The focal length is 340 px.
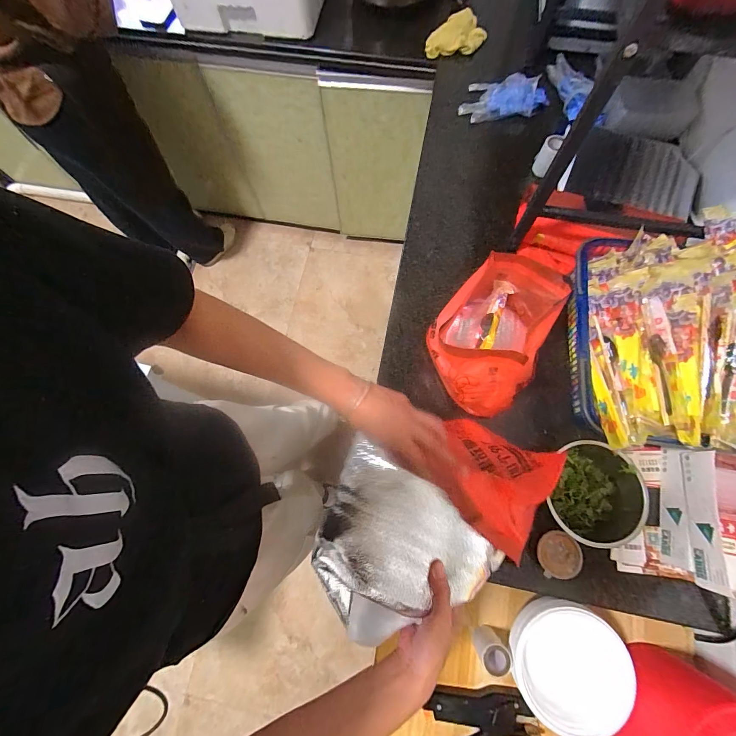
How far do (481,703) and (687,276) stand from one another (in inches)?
28.06

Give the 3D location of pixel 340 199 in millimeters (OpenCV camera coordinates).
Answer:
(-109, -664, 1322)

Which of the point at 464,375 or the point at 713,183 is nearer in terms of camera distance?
the point at 464,375

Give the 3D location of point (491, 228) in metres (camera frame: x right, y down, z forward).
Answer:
(0.257, -0.289, 0.699)

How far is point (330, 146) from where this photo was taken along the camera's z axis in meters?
1.104

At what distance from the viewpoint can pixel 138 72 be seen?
3.414ft

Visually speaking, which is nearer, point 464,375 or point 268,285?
point 464,375

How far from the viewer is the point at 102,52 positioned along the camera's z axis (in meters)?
0.877

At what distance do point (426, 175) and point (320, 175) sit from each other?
2.089 feet

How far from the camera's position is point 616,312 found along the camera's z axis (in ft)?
1.775

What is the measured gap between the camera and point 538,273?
1.700 feet

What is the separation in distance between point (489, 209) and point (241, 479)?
70.0 cm

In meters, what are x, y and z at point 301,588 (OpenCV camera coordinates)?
(-0.245, 0.813, 1.238)

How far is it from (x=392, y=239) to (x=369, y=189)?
315 mm

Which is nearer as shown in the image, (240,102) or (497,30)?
(497,30)

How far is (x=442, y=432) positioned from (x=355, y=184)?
1.117 metres

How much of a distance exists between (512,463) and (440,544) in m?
0.132

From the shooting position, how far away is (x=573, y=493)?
20.42 inches

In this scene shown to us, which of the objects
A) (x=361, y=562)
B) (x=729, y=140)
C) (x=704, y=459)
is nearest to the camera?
(x=361, y=562)

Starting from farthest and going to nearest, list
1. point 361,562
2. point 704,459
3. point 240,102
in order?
point 240,102 → point 704,459 → point 361,562

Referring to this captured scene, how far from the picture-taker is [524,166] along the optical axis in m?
0.732

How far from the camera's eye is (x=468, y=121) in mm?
791

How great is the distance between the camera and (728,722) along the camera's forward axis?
392mm
